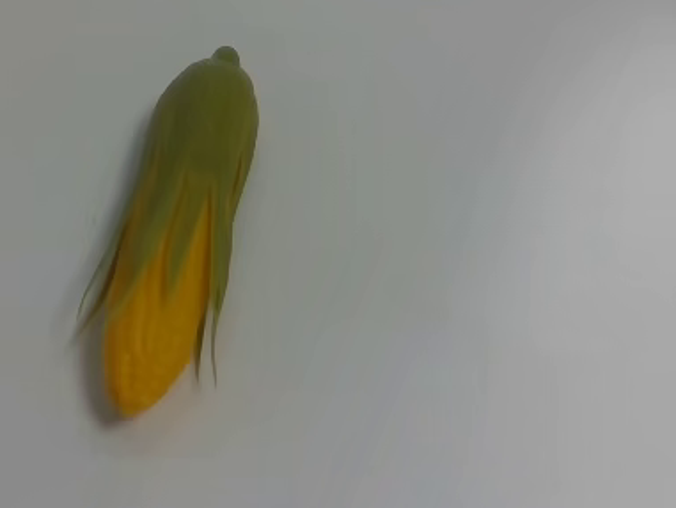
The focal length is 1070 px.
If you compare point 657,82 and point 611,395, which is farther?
point 657,82

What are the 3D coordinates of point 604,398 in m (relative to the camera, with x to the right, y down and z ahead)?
(0.109, 0.059, 0.445)

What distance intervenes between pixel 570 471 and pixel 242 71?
22.8 cm

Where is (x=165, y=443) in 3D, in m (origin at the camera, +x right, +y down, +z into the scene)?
(-0.066, 0.073, 0.413)

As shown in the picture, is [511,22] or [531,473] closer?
[531,473]

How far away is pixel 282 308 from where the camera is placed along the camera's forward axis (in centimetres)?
45.6

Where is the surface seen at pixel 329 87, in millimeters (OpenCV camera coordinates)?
(-4, -84, 541)

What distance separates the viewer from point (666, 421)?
44.1 centimetres

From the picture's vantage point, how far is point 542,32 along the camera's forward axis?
1.919 ft

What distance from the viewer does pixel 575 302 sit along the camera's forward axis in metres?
0.474

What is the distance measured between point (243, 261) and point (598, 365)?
0.157 m

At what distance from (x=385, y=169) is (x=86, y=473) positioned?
20.2cm

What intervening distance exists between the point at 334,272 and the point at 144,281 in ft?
0.314

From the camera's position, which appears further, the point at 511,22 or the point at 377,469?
the point at 511,22

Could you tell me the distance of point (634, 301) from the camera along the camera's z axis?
478 millimetres

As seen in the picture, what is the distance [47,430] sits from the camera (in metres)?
0.411

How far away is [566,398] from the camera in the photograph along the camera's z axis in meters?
0.443

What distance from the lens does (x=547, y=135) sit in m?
0.536

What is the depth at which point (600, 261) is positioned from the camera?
0.489m

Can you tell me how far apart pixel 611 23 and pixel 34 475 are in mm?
389
